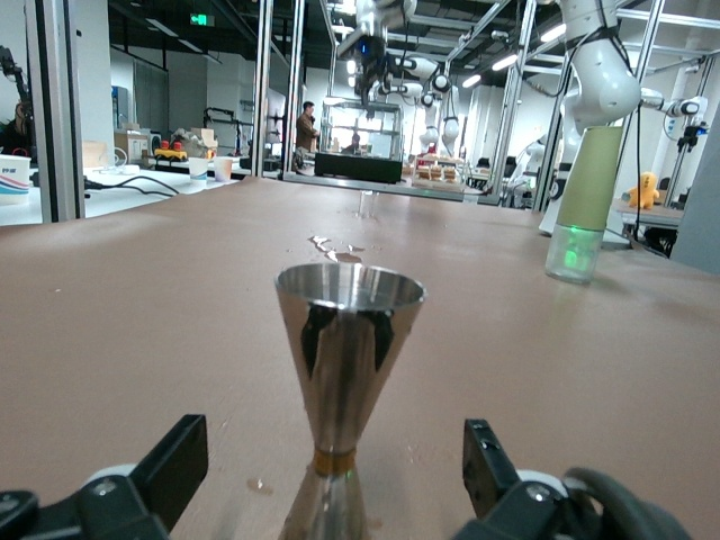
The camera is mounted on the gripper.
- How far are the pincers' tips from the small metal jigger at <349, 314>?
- 0.057m
